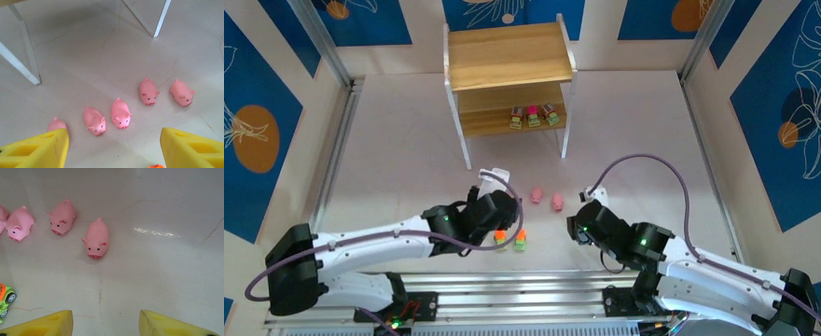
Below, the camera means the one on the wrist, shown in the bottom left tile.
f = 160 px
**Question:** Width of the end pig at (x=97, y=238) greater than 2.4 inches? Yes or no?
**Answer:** No.

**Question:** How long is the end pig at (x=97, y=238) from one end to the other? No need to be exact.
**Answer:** About 2 inches.

